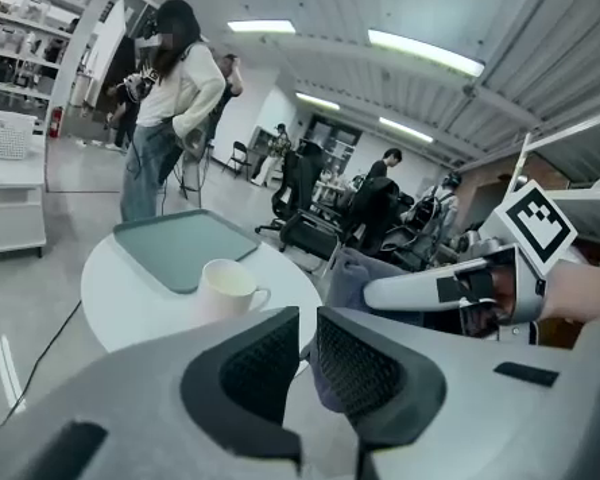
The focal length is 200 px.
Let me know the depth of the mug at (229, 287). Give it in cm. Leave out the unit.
32.9
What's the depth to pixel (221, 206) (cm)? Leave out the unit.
241.5
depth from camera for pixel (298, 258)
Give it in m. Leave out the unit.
2.065
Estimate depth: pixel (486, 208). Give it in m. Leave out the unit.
1.759
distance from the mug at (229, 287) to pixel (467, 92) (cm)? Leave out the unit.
260.9
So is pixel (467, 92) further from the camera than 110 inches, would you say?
No
